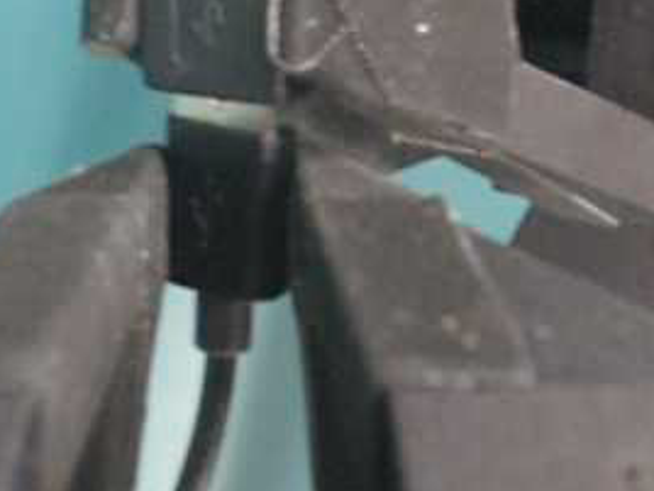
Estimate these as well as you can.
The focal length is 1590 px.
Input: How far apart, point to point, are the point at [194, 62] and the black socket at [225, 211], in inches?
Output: 0.6in
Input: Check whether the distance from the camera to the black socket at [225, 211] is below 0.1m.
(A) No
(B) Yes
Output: A
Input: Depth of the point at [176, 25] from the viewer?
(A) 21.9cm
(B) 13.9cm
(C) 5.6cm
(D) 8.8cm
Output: B
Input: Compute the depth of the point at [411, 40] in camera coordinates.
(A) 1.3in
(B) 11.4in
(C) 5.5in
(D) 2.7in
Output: C
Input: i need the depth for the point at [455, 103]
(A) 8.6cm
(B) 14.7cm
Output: B
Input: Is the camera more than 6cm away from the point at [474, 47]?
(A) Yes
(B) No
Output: A
